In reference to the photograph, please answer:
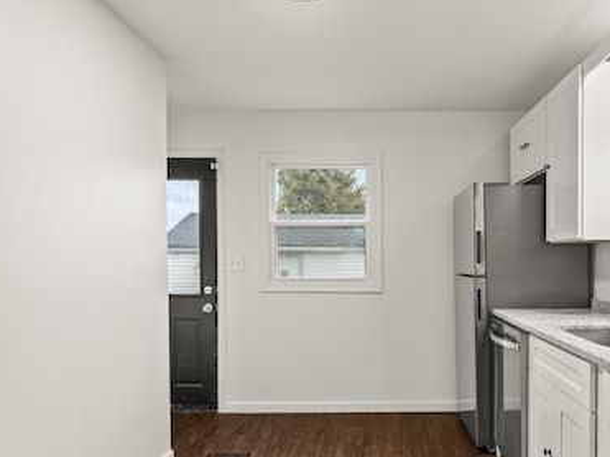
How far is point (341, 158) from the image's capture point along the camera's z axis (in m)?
4.14

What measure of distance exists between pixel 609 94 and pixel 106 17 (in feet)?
8.25

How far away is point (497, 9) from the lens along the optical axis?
2.40 metres

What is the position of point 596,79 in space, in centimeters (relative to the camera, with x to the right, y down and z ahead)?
(151, -77, 247)

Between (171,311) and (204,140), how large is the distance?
56.1 inches

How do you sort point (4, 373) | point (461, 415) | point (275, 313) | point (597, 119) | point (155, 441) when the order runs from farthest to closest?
point (275, 313) → point (461, 415) → point (155, 441) → point (597, 119) → point (4, 373)

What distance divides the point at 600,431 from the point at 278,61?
2649 mm

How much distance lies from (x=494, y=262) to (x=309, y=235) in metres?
1.67

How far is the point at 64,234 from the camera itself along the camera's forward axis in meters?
2.19

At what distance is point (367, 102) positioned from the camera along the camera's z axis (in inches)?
155

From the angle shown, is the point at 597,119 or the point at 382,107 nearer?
the point at 597,119

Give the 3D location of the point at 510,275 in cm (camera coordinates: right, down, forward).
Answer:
(129, 29, 295)

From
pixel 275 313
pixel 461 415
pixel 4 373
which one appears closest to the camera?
pixel 4 373

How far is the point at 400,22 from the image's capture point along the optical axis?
2595 mm

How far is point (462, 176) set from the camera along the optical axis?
398 centimetres

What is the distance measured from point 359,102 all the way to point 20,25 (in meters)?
2.42

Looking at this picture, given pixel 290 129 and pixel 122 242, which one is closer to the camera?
pixel 122 242

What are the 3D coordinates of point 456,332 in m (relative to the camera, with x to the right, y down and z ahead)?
(1.18, 0.82, 3.70)

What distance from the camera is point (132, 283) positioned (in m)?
2.72

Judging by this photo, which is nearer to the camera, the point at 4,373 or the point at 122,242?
the point at 4,373

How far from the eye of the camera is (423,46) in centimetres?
288

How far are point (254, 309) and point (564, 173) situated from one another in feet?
8.45

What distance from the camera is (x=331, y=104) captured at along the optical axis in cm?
401
